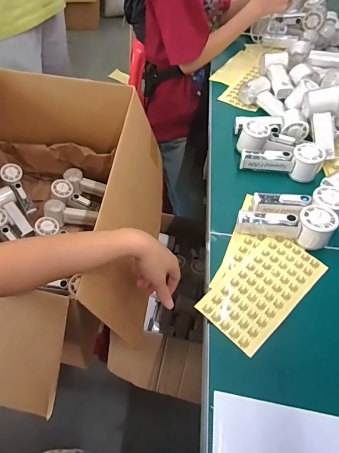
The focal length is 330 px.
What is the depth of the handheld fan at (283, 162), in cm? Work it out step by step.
Edges: (239, 162), (323, 162)
Actual span ~ 17.1 cm
Apparent span = 323 - 239 = 84 px
Depth = focal length * actual span / apparent span = 330 * 17.1 / 84 = 67.2 cm
